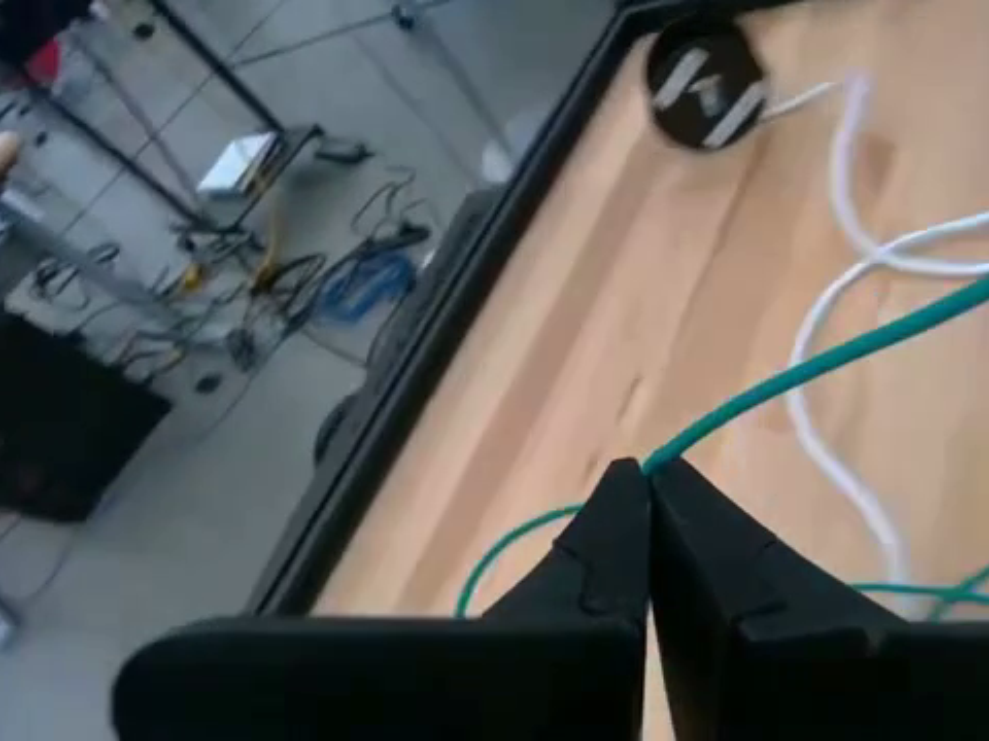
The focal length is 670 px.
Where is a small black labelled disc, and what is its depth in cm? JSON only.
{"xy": [707, 85], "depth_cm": 36.7}
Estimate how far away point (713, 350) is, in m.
0.316
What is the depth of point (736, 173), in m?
0.378
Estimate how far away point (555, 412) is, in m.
0.341
